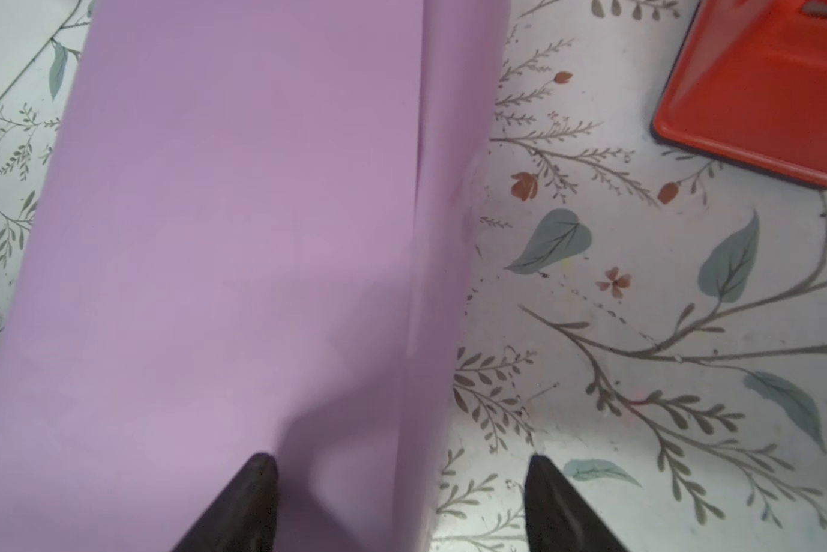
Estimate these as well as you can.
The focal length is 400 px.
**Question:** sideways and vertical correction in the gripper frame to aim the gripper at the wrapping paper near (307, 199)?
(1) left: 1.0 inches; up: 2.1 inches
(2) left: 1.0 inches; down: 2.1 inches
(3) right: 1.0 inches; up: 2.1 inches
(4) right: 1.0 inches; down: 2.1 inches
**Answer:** (1)

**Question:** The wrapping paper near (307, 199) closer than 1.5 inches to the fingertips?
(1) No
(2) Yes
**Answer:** (1)

